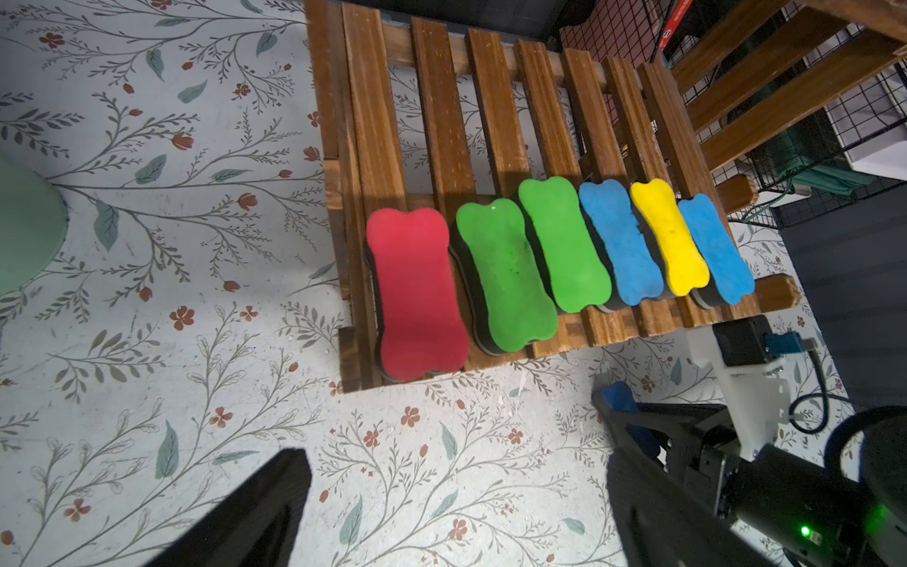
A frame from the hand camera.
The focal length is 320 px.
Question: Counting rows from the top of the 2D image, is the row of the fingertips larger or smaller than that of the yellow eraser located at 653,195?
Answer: Larger.

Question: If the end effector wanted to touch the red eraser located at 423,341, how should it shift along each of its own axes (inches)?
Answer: 0.5 inches left, 0.4 inches up and 1.7 inches forward.

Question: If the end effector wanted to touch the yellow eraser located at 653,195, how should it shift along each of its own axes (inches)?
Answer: 4.9 inches right, 1.8 inches up and 5.3 inches forward.

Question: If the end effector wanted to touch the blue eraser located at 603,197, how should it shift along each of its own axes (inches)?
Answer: 3.4 inches right, 1.8 inches up and 4.8 inches forward.

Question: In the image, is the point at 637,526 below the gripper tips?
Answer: Yes.

